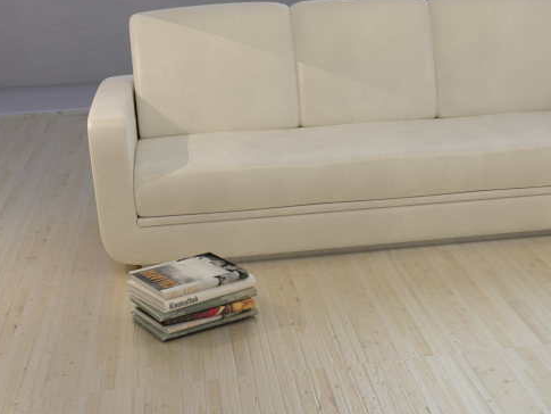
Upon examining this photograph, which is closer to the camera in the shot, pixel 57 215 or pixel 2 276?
pixel 2 276

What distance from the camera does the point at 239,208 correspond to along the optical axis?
3631mm

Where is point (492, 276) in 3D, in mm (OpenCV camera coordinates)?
(749, 239, 3425)

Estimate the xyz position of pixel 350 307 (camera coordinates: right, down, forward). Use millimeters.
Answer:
(242, 324, 3235)

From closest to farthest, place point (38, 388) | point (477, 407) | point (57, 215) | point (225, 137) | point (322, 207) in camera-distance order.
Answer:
point (477, 407) < point (38, 388) < point (322, 207) < point (225, 137) < point (57, 215)

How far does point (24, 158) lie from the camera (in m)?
5.53

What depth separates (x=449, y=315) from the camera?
312cm

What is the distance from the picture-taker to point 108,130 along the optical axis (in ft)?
11.6

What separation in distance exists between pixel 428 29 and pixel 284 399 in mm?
2083

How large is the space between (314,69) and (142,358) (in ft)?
5.33

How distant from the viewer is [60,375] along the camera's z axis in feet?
9.45

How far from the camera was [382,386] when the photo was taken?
268 centimetres

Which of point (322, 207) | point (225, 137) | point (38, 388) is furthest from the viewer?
point (225, 137)

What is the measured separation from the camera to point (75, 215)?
4438mm

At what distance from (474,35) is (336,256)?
3.81 ft

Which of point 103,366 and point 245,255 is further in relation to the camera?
point 245,255

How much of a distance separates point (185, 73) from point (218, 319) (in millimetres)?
1289

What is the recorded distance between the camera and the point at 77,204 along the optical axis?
181 inches

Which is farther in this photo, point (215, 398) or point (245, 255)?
point (245, 255)

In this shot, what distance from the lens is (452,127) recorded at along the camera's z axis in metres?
3.97

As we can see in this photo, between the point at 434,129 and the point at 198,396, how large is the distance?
171cm

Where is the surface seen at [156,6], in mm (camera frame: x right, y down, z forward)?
(-858, -1453, 7604)

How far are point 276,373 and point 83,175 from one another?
257cm
